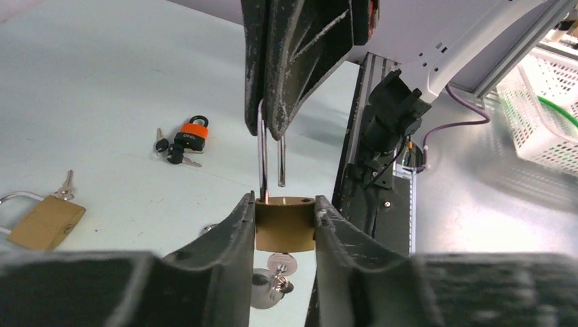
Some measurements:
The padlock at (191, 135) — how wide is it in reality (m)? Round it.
0.04 metres.

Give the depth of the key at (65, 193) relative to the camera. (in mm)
400 millimetres.

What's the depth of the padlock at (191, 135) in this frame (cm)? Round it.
47 centimetres.

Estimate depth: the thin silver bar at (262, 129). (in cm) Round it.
14 centimetres.

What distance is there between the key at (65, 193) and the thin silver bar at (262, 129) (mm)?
400 millimetres.

